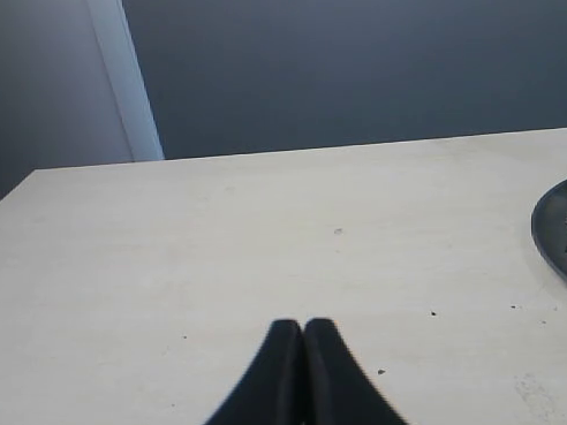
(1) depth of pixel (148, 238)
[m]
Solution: 0.569 m
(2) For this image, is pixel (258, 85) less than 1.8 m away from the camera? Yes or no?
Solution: Yes
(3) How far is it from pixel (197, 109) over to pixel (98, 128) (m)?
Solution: 0.194 m
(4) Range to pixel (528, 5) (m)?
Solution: 0.915 m
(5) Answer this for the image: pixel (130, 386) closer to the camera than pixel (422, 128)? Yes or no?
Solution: Yes
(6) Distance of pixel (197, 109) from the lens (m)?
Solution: 1.045 m
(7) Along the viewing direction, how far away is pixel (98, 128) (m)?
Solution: 1.077 m
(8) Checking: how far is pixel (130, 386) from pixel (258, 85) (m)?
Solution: 0.714 m
